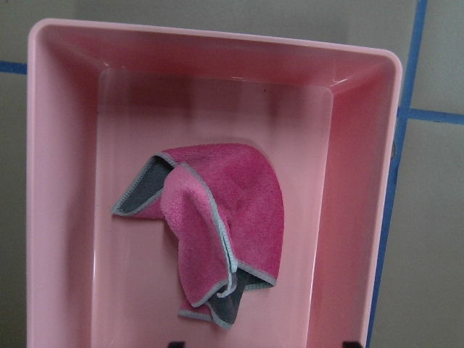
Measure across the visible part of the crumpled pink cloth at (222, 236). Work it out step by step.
Physical size ≈ 16.6 cm
Edges: (165, 150), (258, 288)
Apparent size = sqrt((258 - 165)^2 + (288 - 150)^2) = 166 px
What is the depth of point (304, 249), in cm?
34.4
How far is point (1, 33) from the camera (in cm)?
30.3
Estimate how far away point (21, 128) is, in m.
0.313
